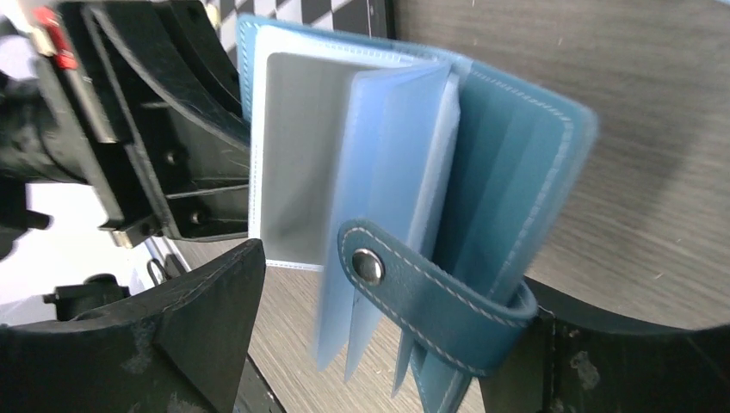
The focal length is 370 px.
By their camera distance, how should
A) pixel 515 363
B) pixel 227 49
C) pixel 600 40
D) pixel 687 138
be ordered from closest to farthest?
pixel 515 363
pixel 687 138
pixel 600 40
pixel 227 49

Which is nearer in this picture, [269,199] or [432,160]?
[432,160]

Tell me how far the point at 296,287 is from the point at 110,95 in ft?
0.757

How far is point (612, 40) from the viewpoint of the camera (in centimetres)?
17.1

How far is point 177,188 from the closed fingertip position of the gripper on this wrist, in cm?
8.6

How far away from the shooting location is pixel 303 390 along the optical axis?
0.329 metres

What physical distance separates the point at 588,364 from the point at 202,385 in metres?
0.086

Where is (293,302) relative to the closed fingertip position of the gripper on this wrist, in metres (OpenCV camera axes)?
(-0.065, 0.070, 0.192)

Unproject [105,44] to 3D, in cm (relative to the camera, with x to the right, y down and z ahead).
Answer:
(-9.6, -6.0, 13.5)

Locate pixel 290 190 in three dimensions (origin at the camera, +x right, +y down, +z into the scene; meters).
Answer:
(-0.030, -0.007, 0.144)

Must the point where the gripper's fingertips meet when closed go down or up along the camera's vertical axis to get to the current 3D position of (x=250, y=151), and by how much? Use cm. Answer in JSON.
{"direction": "up", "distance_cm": 3.9}

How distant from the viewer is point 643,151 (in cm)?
16.3

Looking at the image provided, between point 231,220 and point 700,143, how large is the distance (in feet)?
0.668

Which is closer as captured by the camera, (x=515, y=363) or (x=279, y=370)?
(x=515, y=363)

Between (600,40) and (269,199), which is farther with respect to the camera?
(600,40)

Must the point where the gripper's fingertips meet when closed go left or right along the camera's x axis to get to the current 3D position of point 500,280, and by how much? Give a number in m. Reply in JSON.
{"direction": "right", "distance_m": 0.034}

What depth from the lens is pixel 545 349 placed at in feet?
0.249

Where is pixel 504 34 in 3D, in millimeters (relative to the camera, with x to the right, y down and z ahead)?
(77, -96, 206)

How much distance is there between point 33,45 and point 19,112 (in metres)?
0.058

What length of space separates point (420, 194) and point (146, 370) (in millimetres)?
76

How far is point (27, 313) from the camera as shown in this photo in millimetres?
349

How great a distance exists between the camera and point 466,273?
0.103 m

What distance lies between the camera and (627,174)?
167mm

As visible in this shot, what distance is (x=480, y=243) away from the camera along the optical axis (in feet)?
0.317

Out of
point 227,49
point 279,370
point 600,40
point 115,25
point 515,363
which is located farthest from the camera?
point 227,49

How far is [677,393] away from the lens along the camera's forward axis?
0.048 meters
